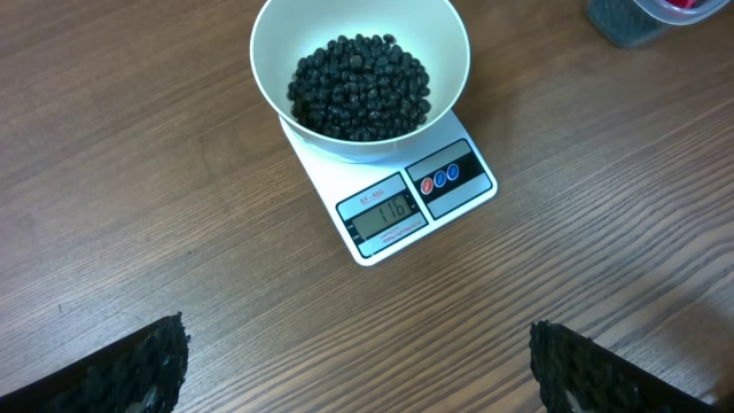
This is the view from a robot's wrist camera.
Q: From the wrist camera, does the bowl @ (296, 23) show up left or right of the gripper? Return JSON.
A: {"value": "left"}
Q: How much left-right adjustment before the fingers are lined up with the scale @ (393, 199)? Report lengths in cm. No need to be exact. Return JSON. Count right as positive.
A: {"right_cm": 2}
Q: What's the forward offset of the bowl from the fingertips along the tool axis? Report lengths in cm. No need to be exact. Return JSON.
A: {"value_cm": 28}
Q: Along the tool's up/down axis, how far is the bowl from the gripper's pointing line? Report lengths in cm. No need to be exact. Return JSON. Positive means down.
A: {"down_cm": -7}
